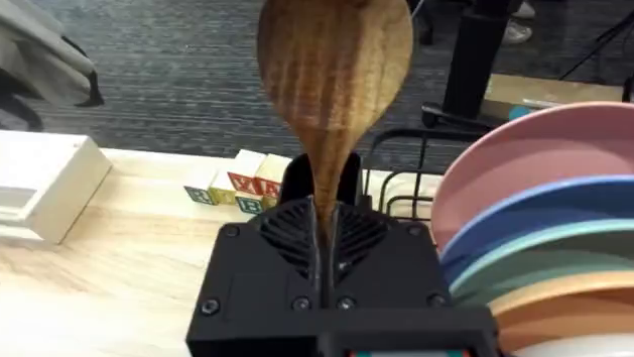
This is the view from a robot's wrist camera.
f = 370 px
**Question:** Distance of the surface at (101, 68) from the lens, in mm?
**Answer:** Maybe 2318 millimeters.

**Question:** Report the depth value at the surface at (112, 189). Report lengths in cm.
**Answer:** 43.8 centimeters from the camera.

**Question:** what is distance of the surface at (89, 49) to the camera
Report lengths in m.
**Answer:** 2.485 meters.

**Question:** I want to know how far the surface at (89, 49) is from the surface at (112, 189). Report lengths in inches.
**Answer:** It comes to 101.5 inches.

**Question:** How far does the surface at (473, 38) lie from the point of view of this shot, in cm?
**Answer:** Approximately 133.7 centimeters.

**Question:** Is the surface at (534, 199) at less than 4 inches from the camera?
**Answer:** No

